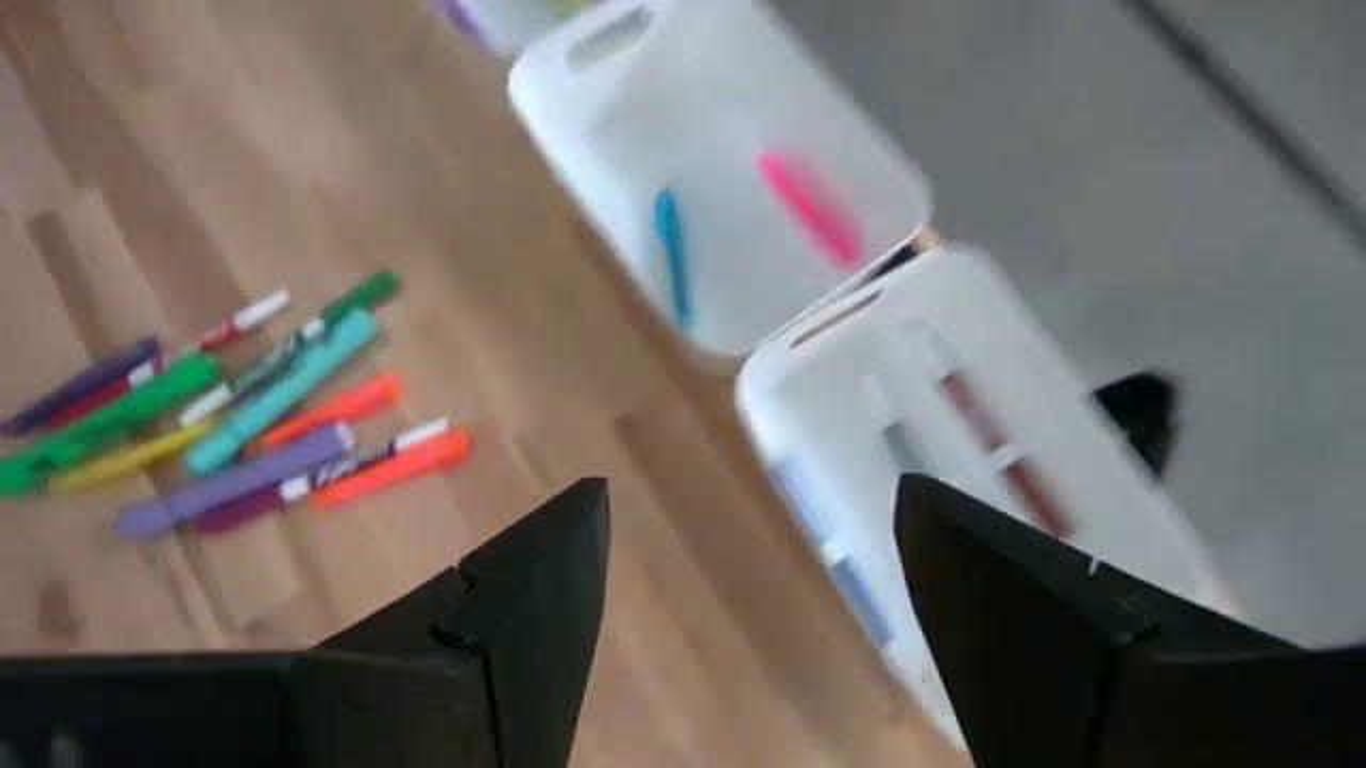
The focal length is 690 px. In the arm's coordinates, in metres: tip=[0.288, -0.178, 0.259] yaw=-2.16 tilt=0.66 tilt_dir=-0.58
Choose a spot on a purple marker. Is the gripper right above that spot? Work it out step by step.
Purple marker: pixel (150, 519)
Where the gripper would land: (717, 572)
Gap right in the picture: about -0.293 m
Gap up in the picture: about 0.023 m
Picture right, in the arm's axes = (cos(yaw), sin(yaw)) = (cos(-2.16), sin(-2.16)) = (-0.556, -0.831)
Picture up, in the arm's axes = (-sin(yaw), cos(yaw)) = (0.831, -0.556)
Move = gap right * picture right + gap up * picture up = -0.293 * (-0.556, -0.831) + 0.023 * (0.831, -0.556) = (0.182, 0.231) m
Target = tip + move = (0.288, -0.178) + (0.182, 0.231) = (0.470, 0.053) m
Distance to move = sqrt(0.182^2 + 0.231^2) = 0.294 m
Lined up (within 0.02 m)? 0.294 >= 0.02, so no
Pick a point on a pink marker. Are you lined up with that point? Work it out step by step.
Pink marker: pixel (814, 203)
Where the gripper would land: (717, 572)
Gap right in the picture: about 0.059 m
Gap up in the picture: about 0.211 m
Picture right, in the arm's axes = (cos(yaw), sin(yaw)) = (cos(-2.16), sin(-2.16)) = (-0.556, -0.831)
Picture up, in the arm's axes = (-sin(yaw), cos(yaw)) = (0.831, -0.556)
Move = gap right * picture right + gap up * picture up = 0.059 * (-0.556, -0.831) + 0.211 * (0.831, -0.556) = (0.143, -0.166) m
Target = tip + move = (0.288, -0.178) + (0.143, -0.166) = (0.431, -0.344) m
Distance to move = sqrt(0.143^2 + (-0.166)^2) = 0.219 m
Lined up (within 0.02 m)? 0.219 >= 0.02, so no
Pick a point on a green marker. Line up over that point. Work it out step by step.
Green marker: pixel (82, 438)
Where the gripper would land: (717, 572)
Gap right in the picture: about -0.337 m
Gap up in the picture: about 0.065 m
Picture right, in the arm's axes = (cos(yaw), sin(yaw)) = (cos(-2.16), sin(-2.16)) = (-0.556, -0.831)
Picture up, in the arm's axes = (-sin(yaw), cos(yaw)) = (0.831, -0.556)
Move = gap right * picture right + gap up * picture up = -0.337 * (-0.556, -0.831) + 0.065 * (0.831, -0.556) = (0.241, 0.244) m
Target = tip + move = (0.288, -0.178) + (0.241, 0.244) = (0.529, 0.066) m
Distance to move = sqrt(0.241^2 + 0.244^2) = 0.343 m
Lined up to begin with (within 0.02 m)? 0.343 >= 0.02, so no
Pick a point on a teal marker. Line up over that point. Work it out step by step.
Teal marker: pixel (353, 331)
Where the gripper would land: (717, 572)
Gap right in the picture: about -0.203 m
Gap up in the picture: about 0.127 m
Picture right, in the arm's axes = (cos(yaw), sin(yaw)) = (cos(-2.16), sin(-2.16)) = (-0.556, -0.831)
Picture up, in the arm's axes = (-sin(yaw), cos(yaw)) = (0.831, -0.556)
Move = gap right * picture right + gap up * picture up = -0.203 * (-0.556, -0.831) + 0.127 * (0.831, -0.556) = (0.218, 0.098) m
Target = tip + move = (0.288, -0.178) + (0.218, 0.098) = (0.506, -0.080) m
Distance to move = sqrt(0.218^2 + 0.098^2) = 0.239 m
Lined up to begin with (within 0.02 m)? 0.239 >= 0.02, so no
